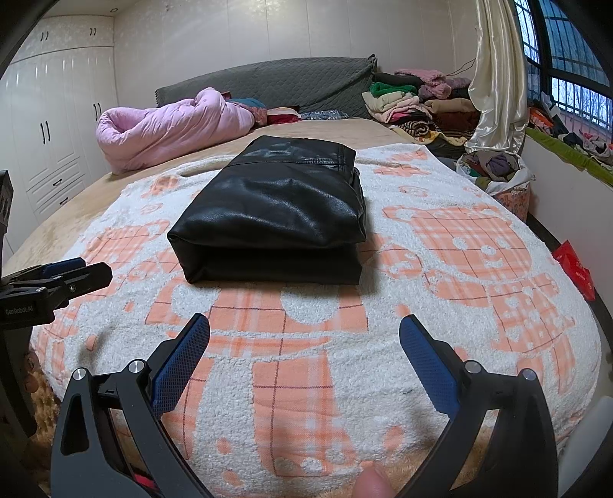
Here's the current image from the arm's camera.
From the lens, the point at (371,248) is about 281 mm away.
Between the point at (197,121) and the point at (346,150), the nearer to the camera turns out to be the point at (346,150).
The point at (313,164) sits 306 mm from the camera.
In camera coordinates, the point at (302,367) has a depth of 179 mm.
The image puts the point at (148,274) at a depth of 270 mm.
